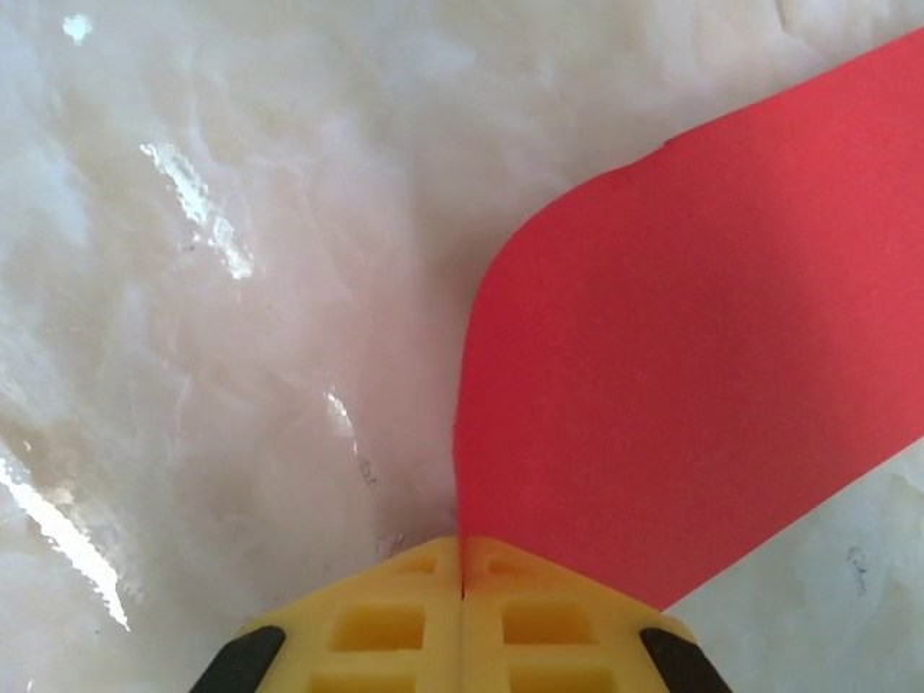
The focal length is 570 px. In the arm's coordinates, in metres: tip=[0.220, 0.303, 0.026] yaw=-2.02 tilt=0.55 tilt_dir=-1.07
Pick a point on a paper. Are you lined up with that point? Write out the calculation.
Paper: at (693, 363)
Spot straight below the gripper: (433, 532)
Gap right in the picture ~ 0.061 m
Gap up in the picture ~ 0.033 m
Picture right, in the arm's axes = (cos(yaw), sin(yaw)) = (cos(-2.02), sin(-2.02)) = (-0.434, -0.901)
Picture up, in the arm's axes = (-sin(yaw), cos(yaw)) = (0.901, -0.434)
Move = gap right * picture right + gap up * picture up = 0.061 * (-0.434, -0.901) + 0.033 * (0.901, -0.434) = (0.003, -0.069) m
New position = tip + move = (0.220, 0.303) + (0.003, -0.069) = (0.223, 0.234) m
Distance to move = sqrt(0.003**2 + (-0.069)**2) = 0.069 m
Lined up (within 0.02 m)? 0.069 >= 0.02, so no
